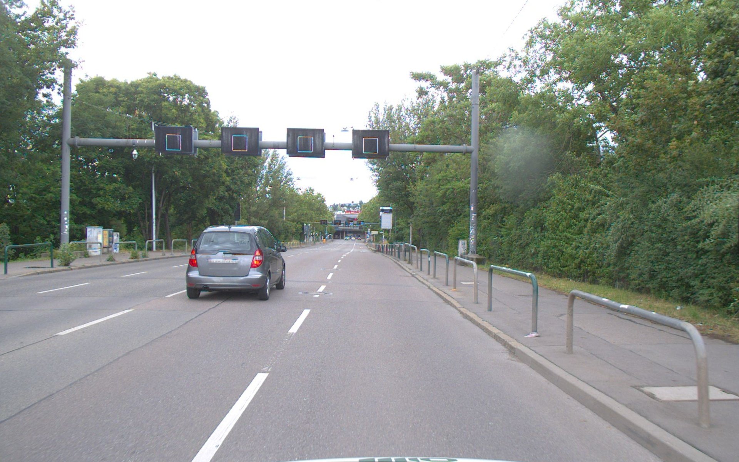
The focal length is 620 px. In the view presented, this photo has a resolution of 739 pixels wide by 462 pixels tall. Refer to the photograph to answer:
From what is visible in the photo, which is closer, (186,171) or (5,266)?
(5,266)

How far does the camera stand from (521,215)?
25.8 m

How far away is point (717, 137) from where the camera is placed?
1253 centimetres

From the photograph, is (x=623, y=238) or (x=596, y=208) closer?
(x=623, y=238)

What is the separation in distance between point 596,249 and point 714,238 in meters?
8.11

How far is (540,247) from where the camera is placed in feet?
75.9

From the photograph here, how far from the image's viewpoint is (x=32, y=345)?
8.01 m

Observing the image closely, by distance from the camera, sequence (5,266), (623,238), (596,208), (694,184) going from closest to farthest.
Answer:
(694,184), (623,238), (596,208), (5,266)

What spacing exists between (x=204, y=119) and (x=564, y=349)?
39831 mm

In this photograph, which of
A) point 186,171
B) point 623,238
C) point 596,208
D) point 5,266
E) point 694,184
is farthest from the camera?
point 186,171

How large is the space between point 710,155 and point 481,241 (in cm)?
2395

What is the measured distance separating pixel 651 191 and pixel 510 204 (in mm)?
13123

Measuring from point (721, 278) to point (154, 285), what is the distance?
1357 centimetres

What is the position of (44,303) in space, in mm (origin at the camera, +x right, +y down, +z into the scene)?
(-6763, 1494, 12704)

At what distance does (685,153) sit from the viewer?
12.7 meters

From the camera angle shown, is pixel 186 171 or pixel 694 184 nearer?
pixel 694 184

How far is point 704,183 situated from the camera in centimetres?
1197

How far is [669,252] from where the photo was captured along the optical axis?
13.1m

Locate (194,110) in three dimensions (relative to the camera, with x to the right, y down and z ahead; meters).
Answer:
(-12.71, -7.81, 43.67)

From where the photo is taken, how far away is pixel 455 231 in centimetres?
4635

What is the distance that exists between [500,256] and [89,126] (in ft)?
73.5

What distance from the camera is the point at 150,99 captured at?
138 ft

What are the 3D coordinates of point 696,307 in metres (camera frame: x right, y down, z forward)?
(5.57, 1.33, 10.77)
